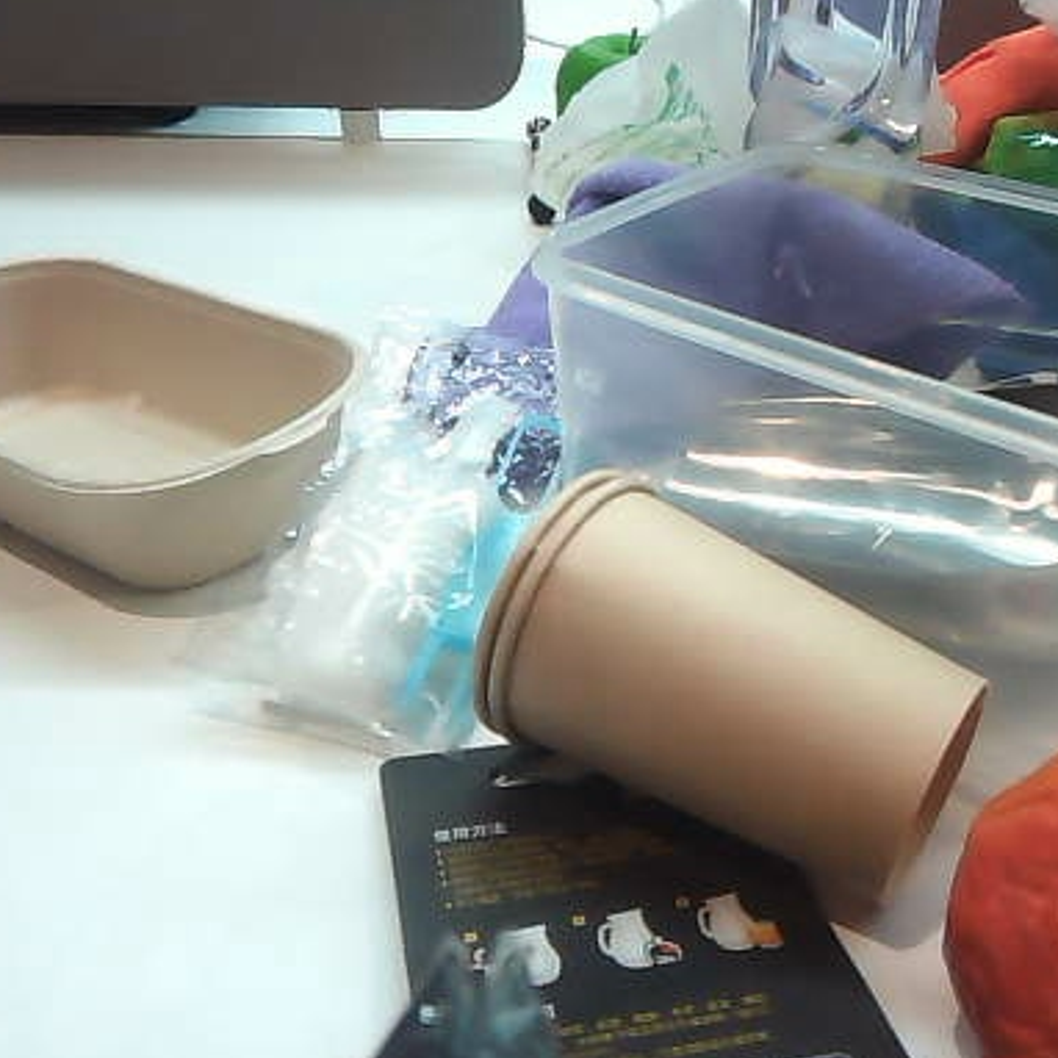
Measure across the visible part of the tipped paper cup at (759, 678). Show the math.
Physical span ≈ 5.7 cm
Opposite edges: (687, 811), (811, 585)
Span in the image = sqrt((811 - 687)^2 + (811 - 585)^2) = 258 px
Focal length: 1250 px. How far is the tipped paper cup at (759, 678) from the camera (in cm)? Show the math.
Distance from the camera = focal length * physical span / span in the image = 1250 * 5.7 / 258 = 27.6 cm
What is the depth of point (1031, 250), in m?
0.42
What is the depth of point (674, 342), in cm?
31.1
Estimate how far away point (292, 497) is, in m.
0.37
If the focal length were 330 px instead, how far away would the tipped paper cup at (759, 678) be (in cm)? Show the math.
Distance from the camera = focal length * physical span / span in the image = 330 * 5.7 / 258 = 7.3 cm
